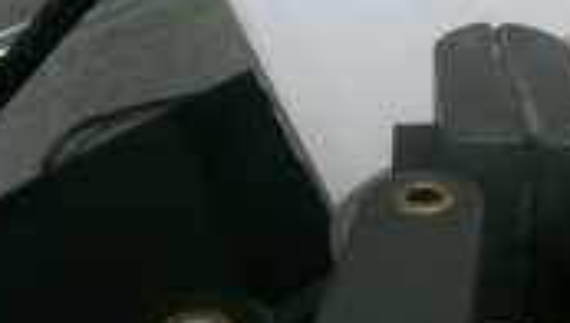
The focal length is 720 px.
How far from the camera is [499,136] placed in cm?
8.3

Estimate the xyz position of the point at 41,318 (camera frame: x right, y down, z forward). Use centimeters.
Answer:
(-8.3, 5.5, 28.2)

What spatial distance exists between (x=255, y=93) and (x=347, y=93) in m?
0.144

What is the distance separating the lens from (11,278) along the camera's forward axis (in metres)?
0.295

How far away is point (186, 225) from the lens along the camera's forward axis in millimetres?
286

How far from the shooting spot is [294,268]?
26.5cm

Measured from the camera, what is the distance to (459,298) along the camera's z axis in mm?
62

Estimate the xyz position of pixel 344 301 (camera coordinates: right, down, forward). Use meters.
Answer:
(0.005, 0.012, 0.064)

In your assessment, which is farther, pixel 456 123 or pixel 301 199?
pixel 301 199

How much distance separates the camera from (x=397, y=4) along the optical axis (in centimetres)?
18.5

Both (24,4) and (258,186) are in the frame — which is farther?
(24,4)

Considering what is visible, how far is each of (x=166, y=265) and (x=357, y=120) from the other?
0.439 ft

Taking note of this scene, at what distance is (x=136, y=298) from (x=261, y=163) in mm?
66

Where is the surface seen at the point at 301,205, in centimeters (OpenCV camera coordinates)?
(0.7, 1.7, 27.7)

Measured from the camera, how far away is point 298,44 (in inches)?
7.26

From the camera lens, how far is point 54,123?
116.5cm

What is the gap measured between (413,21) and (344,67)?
22 millimetres

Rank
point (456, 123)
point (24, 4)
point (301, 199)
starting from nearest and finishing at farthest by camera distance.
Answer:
point (456, 123) < point (301, 199) < point (24, 4)

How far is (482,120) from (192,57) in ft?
3.647

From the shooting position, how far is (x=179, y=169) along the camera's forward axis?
301 millimetres

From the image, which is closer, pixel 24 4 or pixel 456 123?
pixel 456 123

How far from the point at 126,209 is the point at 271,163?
5.8 centimetres

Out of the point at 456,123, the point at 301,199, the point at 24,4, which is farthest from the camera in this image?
the point at 24,4
